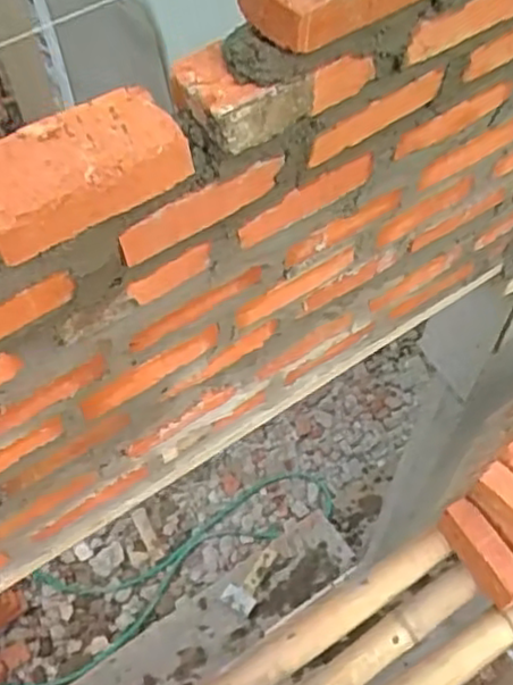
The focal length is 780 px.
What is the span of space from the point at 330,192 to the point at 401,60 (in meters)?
0.141

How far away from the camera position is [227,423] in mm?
1009

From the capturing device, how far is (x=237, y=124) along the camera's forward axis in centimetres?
58.1

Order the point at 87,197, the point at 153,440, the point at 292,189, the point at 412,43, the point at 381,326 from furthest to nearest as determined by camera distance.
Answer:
the point at 381,326, the point at 153,440, the point at 292,189, the point at 412,43, the point at 87,197

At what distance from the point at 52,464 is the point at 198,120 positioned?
1.322 feet

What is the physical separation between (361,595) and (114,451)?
543mm

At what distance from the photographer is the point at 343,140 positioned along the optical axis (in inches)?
26.77

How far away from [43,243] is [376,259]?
45.9 cm

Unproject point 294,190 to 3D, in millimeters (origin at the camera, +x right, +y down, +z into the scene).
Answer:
(35, -138, 698)

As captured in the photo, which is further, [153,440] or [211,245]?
[153,440]

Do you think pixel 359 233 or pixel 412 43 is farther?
pixel 359 233

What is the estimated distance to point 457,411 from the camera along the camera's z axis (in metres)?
1.737

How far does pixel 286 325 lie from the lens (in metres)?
0.898

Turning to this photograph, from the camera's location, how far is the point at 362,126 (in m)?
0.684

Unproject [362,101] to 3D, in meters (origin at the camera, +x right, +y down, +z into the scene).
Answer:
(0.090, -0.205, 0.654)

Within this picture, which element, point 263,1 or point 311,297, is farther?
point 311,297

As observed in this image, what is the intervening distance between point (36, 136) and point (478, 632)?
3.247 ft

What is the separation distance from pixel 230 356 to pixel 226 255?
0.625 ft

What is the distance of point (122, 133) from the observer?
0.578 meters

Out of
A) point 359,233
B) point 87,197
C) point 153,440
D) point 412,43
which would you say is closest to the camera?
point 87,197

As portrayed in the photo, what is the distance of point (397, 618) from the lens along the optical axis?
122.1cm

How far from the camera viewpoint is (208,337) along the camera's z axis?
2.652 ft

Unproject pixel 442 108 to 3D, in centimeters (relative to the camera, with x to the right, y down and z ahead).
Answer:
(17.9, -22.5, 74.1)
